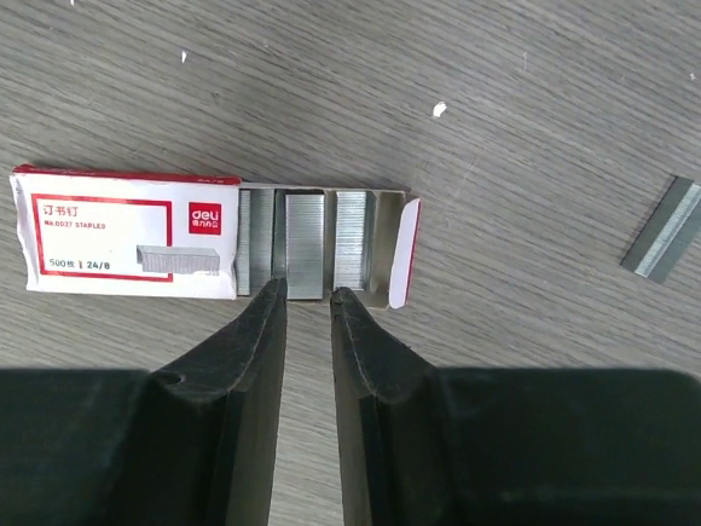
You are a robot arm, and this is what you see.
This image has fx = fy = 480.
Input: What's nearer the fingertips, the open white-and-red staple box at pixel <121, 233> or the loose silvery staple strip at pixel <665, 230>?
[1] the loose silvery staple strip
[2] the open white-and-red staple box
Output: [2] the open white-and-red staple box
